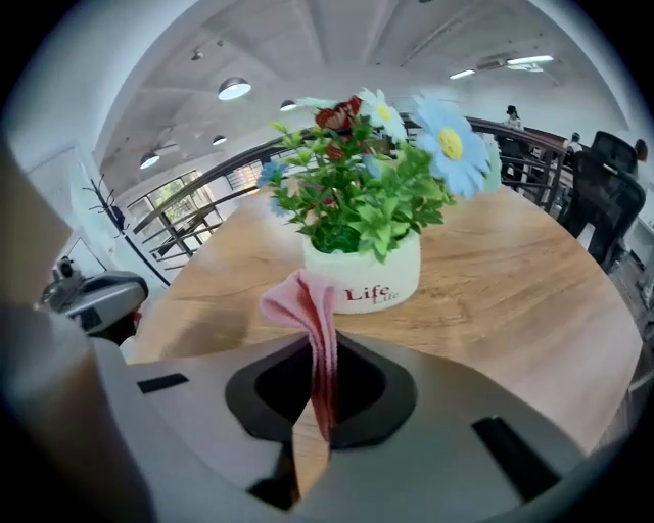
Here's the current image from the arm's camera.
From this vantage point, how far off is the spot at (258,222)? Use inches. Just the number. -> 15
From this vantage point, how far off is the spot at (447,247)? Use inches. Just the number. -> 8
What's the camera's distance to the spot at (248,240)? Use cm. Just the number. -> 33
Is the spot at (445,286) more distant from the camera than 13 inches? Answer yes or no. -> no
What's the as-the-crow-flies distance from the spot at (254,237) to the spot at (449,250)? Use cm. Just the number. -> 37
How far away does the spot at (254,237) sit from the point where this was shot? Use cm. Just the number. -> 33
